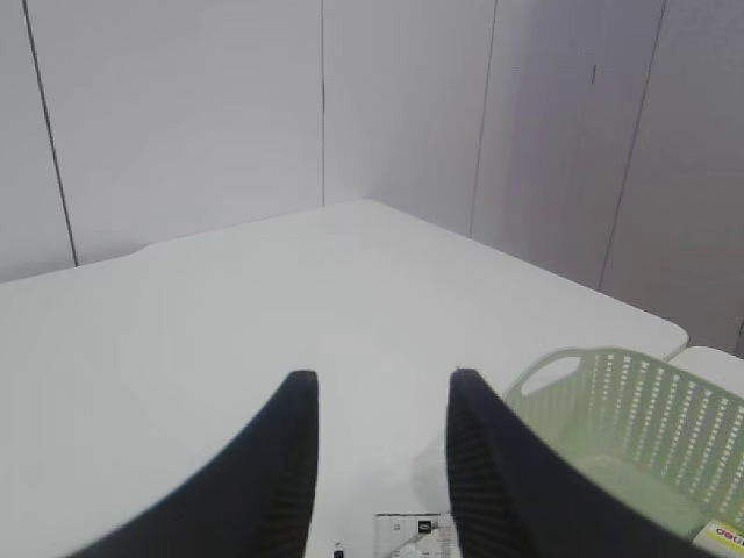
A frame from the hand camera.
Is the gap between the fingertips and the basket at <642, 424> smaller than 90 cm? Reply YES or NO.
YES
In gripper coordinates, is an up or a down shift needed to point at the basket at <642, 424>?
down
